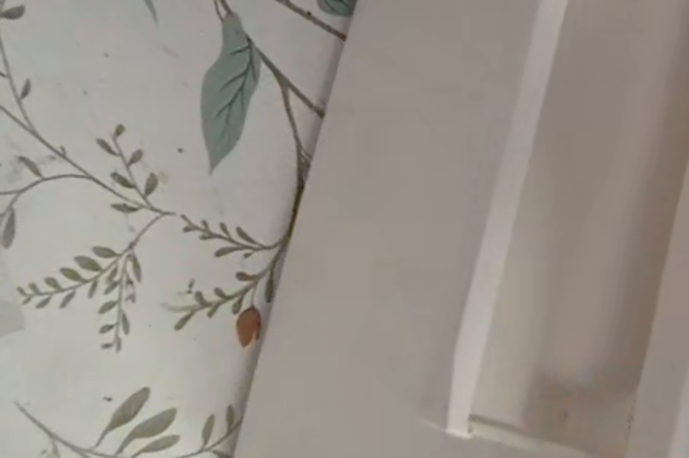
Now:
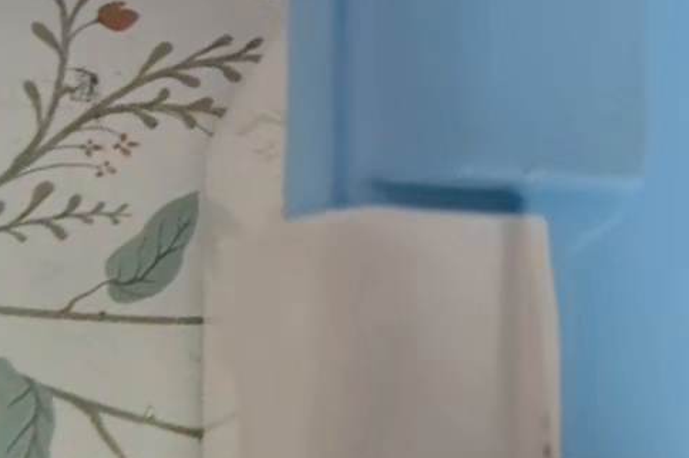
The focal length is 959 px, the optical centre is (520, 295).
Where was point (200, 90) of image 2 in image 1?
out of view
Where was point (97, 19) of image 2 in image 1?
out of view
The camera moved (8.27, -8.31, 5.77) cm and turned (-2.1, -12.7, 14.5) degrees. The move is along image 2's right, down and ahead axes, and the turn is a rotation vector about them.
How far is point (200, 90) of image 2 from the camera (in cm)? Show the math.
In image 1: out of view, so can't triangulate
Estimated depth ≈ 24.6 cm
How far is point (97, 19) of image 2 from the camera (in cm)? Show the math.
In image 1: out of view, so can't triangulate
Estimated depth ≈ 23.4 cm
